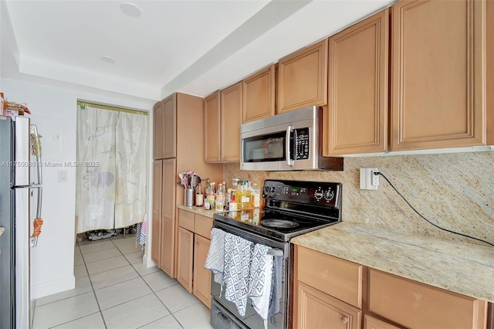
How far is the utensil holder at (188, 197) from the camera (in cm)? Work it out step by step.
Opposite edges: (189, 188), (189, 207)
Actual span ≈ 20.1 cm
Apparent span = 207 - 188 = 19 px
Focal length ≈ 230 px
Distance = focal length · actual span / apparent span = 230 · 20.1 / 19 = 243.3 cm
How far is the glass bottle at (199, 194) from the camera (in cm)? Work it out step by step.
Opposite edges: (199, 182), (199, 206)
Actual span ≈ 25.4 cm
Apparent span = 206 - 182 = 24 px
Distance = focal length · actual span / apparent span = 230 · 25.4 / 24 = 243.4 cm
